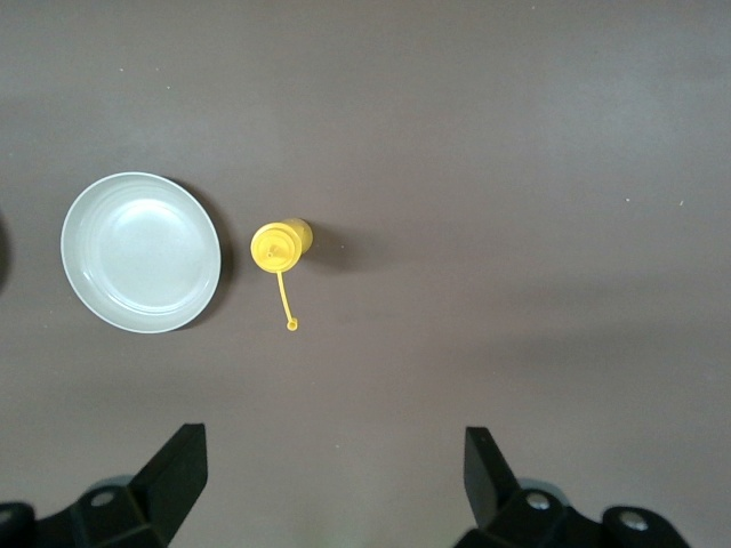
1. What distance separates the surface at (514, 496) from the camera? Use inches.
4.3
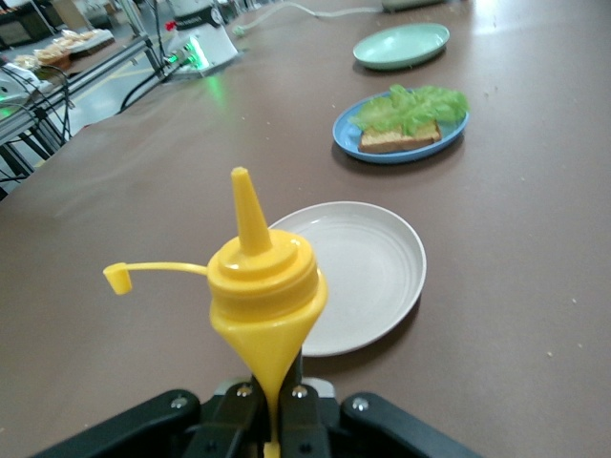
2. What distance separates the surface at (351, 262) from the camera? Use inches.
15.6
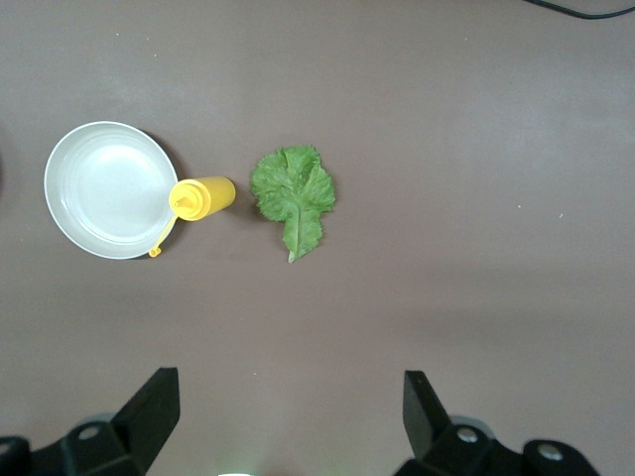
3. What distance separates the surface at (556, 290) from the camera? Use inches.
23.1
